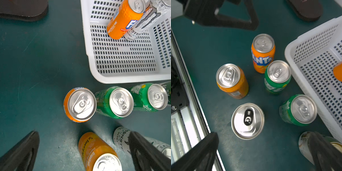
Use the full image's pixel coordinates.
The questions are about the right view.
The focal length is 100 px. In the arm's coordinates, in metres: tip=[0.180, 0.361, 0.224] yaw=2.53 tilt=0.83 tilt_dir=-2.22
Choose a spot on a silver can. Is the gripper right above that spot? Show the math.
Silver can: pixel (248, 120)
Going straight down, the gripper lands at: (260, 132)
Gap right in the picture ≈ -0.021 m
Gap up in the picture ≈ 0.017 m
Picture right, in the arm's axes = (cos(yaw), sin(yaw)) = (cos(2.53), sin(2.53)) = (-0.819, 0.574)
Picture up, in the arm's axes = (-sin(yaw), cos(yaw)) = (-0.574, -0.819)
Move = gap right × picture right + gap up × picture up = -0.021 × (-0.819, 0.574) + 0.017 × (-0.574, -0.819) = (0.007, -0.026) m
New position = tip + move = (0.180, 0.361) + (0.007, -0.026) = (0.187, 0.335) m
Distance to move = √(0.007² + (-0.026)²) = 0.027 m
Lined up (within 0.02 m)? 0.027 ≥ 0.02, so no
